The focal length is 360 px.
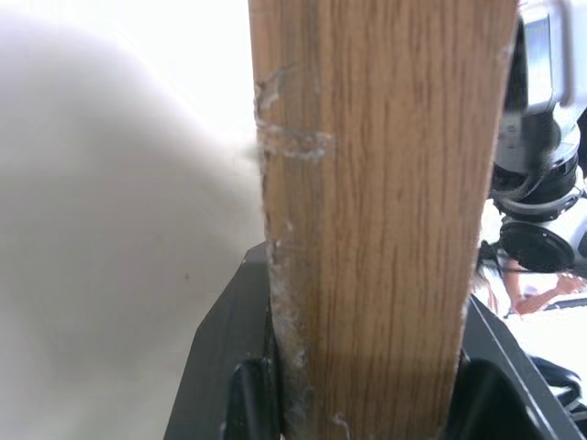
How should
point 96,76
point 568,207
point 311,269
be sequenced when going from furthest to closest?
point 568,207 > point 96,76 > point 311,269

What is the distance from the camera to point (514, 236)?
1.090 feet

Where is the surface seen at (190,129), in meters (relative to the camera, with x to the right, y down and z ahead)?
(-0.052, -0.047, 0.184)

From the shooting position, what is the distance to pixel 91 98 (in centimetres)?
14.9

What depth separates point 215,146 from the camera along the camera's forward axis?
0.193 m

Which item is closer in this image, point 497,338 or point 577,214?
point 497,338

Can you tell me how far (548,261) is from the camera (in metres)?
0.326

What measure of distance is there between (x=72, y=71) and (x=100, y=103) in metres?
0.015

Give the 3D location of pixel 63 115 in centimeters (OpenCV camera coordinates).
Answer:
(-8.8, -4.2, 13.9)

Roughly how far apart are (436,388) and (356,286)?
0.076ft

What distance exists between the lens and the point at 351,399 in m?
0.060

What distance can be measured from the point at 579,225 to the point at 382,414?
33.2 centimetres

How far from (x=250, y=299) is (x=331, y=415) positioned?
2.5cm

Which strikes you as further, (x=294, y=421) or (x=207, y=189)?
(x=207, y=189)

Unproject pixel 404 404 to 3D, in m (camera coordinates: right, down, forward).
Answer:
(0.019, 0.031, 0.061)

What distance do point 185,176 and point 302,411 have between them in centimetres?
13.5

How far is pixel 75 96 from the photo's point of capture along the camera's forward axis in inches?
5.67

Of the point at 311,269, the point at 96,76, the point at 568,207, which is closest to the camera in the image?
the point at 311,269

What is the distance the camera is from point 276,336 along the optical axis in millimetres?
63

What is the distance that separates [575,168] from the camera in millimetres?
266

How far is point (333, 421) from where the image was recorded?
0.062 m

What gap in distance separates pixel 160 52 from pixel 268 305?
0.165m
